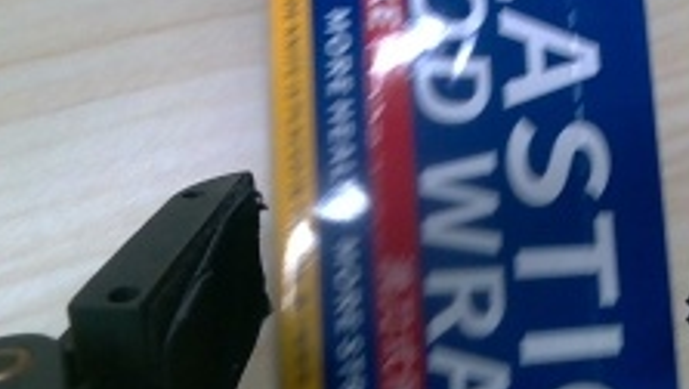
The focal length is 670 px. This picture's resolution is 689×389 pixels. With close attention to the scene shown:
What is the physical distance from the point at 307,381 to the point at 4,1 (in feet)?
0.295

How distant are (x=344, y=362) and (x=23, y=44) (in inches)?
3.30

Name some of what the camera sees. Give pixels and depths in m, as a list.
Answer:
- plastic wrap box (486, 205): 0.111 m

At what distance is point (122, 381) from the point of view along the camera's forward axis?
0.227 feet

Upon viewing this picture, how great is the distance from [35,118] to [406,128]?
0.069 metres

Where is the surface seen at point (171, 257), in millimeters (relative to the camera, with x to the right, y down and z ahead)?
(-18, 7, 75)

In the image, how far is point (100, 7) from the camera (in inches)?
5.18

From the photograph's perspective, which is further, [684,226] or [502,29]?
[684,226]

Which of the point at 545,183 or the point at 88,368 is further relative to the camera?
the point at 545,183

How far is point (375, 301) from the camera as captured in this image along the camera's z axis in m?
0.108

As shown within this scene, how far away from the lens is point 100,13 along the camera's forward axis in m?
0.132

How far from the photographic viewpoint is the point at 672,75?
0.141 metres

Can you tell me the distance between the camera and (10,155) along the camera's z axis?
12.9 cm

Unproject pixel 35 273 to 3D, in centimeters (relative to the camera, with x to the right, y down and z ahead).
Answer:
(-5.5, 1.4, 12.8)

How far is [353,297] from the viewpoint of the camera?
10.8 cm

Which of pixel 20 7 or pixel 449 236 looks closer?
pixel 449 236

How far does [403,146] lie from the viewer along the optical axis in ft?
0.368
